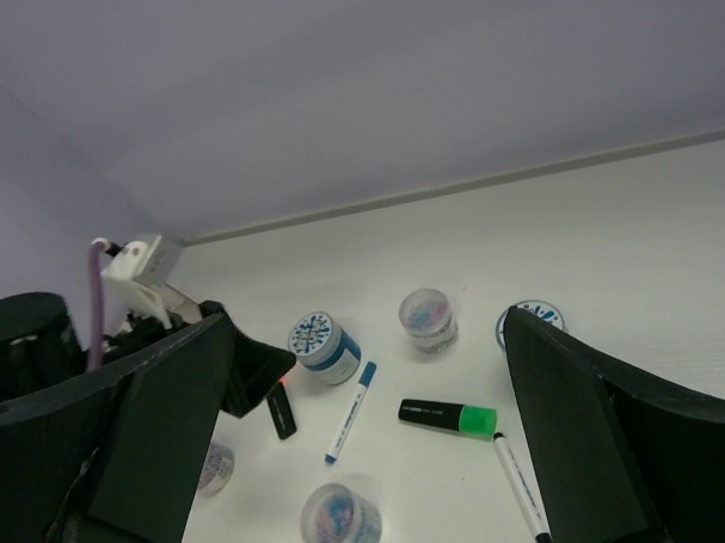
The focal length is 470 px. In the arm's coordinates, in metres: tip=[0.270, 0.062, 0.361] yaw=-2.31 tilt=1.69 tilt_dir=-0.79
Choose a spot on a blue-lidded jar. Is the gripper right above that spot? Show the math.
Blue-lidded jar: at (325, 349)
Spot straight below the gripper: below the picture
Gap right in the picture ≈ -0.196 m
Gap up in the picture ≈ 0.231 m
Picture right, in the arm's axes = (cos(yaw), sin(yaw)) = (cos(-2.31), sin(-2.31)) = (-0.674, -0.739)
Picture up, in the arm's axes = (-sin(yaw), cos(yaw)) = (0.739, -0.674)
Move = gap right · picture right + gap up · picture up = -0.196 · (-0.674, -0.739) + 0.231 · (0.739, -0.674) = (0.303, -0.011) m
Target = tip + move = (0.270, 0.062) + (0.303, -0.011) = (0.573, 0.051) m
Distance to move = √(0.303² + (-0.011)²) = 0.303 m
Lined up (within 0.02 m)? 0.303 ≥ 0.02, so no
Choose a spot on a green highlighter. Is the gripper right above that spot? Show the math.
Green highlighter: at (473, 420)
Spot straight below the gripper: below the picture
Gap right in the picture ≈ -0.051 m
Gap up in the picture ≈ 0.135 m
Picture right, in the arm's axes = (cos(yaw), sin(yaw)) = (cos(-2.31), sin(-2.31)) = (-0.674, -0.739)
Picture up, in the arm's axes = (-sin(yaw), cos(yaw)) = (0.739, -0.674)
Move = gap right · picture right + gap up · picture up = -0.051 · (-0.674, -0.739) + 0.135 · (0.739, -0.674) = (0.134, -0.053) m
Target = tip + move = (0.270, 0.062) + (0.134, -0.053) = (0.404, 0.009) m
Distance to move = √(0.134² + (-0.053)²) = 0.144 m
Lined up (within 0.02 m)? 0.144 ≥ 0.02, so no
